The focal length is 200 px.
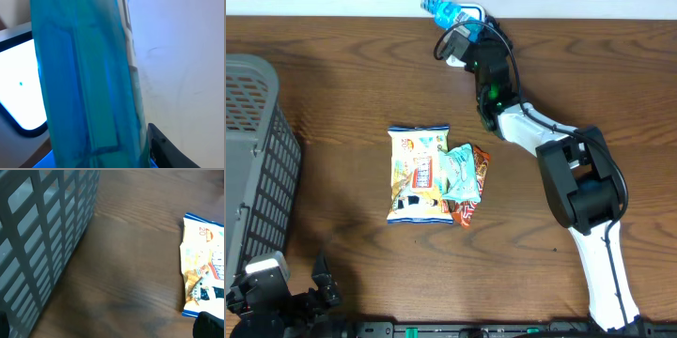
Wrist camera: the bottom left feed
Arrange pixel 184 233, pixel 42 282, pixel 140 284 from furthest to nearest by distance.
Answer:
1. pixel 184 233
2. pixel 140 284
3. pixel 42 282

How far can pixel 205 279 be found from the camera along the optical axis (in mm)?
331

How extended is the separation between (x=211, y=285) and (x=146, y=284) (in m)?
0.106

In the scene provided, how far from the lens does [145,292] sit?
351mm

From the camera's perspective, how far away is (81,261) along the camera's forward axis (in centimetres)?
37.3

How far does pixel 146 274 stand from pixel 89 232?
149mm

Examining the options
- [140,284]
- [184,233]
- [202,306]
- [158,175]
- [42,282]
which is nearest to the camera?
[42,282]

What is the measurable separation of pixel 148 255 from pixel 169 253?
0.045m

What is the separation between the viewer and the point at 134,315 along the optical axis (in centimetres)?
32.6

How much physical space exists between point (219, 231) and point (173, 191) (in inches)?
7.16

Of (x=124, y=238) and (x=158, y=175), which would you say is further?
(x=158, y=175)

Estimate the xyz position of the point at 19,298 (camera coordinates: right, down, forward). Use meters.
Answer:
(-0.088, 0.042, 0.180)

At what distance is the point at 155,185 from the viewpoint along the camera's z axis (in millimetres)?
535

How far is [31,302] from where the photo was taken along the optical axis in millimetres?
218

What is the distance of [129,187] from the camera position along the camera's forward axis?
51.7 centimetres

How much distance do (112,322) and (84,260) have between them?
12.7 centimetres

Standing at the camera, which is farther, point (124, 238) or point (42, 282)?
point (124, 238)

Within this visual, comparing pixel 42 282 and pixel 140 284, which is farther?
pixel 140 284

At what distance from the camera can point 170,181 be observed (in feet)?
1.812

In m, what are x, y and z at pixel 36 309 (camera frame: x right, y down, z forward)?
(-0.099, 0.073, 0.249)

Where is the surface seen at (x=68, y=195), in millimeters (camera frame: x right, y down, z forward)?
(-47, -63, 207)

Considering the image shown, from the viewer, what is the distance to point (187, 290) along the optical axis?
0.338 metres

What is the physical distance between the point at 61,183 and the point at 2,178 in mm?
81
